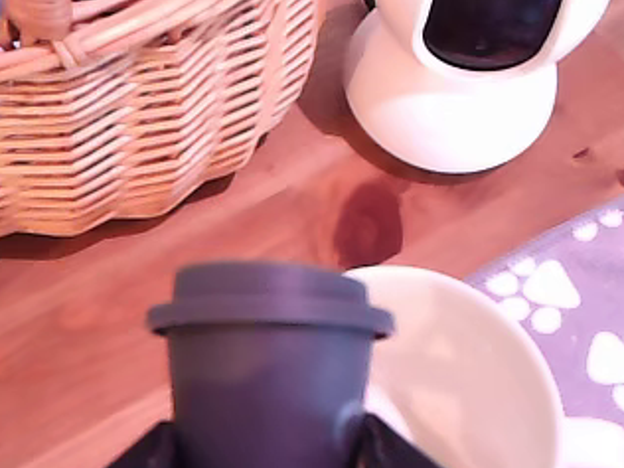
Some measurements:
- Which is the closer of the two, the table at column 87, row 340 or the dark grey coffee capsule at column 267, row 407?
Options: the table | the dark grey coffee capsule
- the dark grey coffee capsule
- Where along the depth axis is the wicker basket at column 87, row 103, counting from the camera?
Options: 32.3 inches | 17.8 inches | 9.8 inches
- 9.8 inches
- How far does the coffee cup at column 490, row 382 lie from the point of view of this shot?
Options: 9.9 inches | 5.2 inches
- 9.9 inches
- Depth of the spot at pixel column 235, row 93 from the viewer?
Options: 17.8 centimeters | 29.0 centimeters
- 29.0 centimeters
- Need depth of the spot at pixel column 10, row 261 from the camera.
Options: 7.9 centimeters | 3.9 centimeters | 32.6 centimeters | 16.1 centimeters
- 32.6 centimeters
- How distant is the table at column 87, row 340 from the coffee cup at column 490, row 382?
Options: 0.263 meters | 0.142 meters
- 0.142 meters
